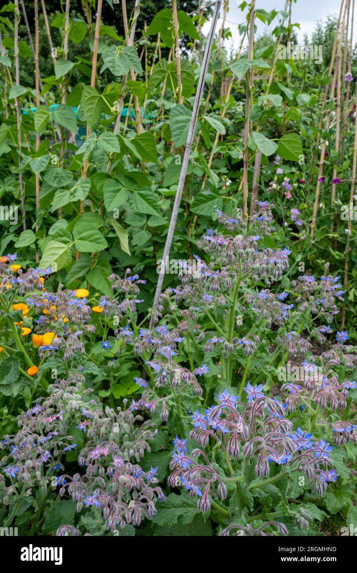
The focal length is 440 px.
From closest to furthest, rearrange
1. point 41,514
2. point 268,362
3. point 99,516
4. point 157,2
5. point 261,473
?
point 261,473 < point 99,516 < point 41,514 < point 268,362 < point 157,2

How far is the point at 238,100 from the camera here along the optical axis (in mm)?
6629

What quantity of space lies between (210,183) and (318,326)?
1.42m

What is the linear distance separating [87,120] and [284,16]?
5.27 ft

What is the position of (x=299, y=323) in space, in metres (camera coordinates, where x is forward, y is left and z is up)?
(2.14, -0.58, -0.18)

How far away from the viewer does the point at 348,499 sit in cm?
166

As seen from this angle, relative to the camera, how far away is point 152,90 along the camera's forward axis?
2572 mm

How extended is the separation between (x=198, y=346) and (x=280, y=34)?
2.36 m

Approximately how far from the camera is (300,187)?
381 centimetres

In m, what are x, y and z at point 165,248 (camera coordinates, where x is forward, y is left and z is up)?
(2.21, 0.06, 0.19)

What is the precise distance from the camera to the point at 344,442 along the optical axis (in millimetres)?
1373

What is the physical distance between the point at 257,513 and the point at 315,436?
332 mm

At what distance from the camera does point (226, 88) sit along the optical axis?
4.94 m

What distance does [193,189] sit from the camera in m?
3.19

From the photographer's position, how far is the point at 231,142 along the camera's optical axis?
4.11 meters

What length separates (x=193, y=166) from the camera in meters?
2.54

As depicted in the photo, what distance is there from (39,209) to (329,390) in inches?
90.6

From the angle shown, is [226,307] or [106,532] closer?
[106,532]

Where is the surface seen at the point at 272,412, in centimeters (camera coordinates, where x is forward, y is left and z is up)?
(118, -25, -33)

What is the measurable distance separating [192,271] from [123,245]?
0.65 metres

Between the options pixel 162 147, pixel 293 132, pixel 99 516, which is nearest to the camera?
pixel 99 516

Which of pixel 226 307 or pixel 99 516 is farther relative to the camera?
pixel 226 307
